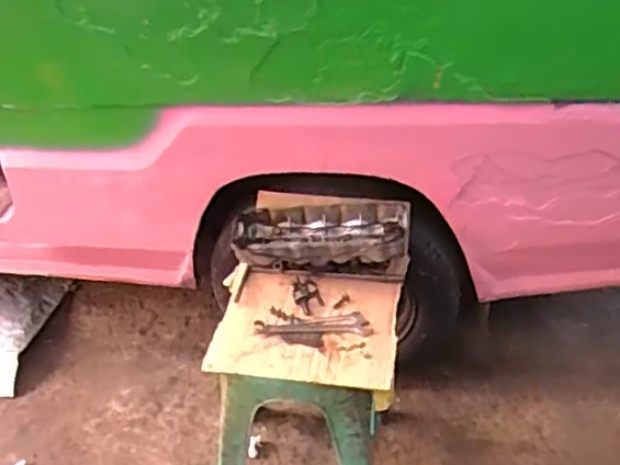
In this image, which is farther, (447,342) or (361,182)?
(447,342)

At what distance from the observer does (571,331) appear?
5.670 ft

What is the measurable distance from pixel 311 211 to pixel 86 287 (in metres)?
0.812

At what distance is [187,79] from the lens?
119.9 centimetres

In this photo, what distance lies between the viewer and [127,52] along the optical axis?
1200 mm

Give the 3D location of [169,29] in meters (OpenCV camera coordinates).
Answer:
(-0.229, -0.333, 1.126)

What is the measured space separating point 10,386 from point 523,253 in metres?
1.217

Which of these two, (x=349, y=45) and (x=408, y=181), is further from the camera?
(x=408, y=181)

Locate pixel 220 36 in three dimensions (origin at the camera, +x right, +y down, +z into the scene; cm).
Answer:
(-14.8, -32.2, 113.0)

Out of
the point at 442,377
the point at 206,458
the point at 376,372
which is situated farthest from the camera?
the point at 442,377

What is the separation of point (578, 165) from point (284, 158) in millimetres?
515

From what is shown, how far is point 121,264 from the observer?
1.508 metres

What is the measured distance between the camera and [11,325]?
67.13 inches

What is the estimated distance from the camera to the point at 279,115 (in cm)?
120.5

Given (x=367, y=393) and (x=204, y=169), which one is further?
(x=204, y=169)

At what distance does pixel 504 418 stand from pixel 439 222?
56.1cm

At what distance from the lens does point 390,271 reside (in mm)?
1260

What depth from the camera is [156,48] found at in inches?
45.74

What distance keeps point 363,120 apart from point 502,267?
42.7cm

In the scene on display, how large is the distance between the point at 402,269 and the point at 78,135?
0.655m

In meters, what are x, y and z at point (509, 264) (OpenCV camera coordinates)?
(0.393, 0.064, 1.333)

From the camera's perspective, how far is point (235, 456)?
1224mm

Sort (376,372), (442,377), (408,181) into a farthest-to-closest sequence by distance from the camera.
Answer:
(442,377) → (408,181) → (376,372)
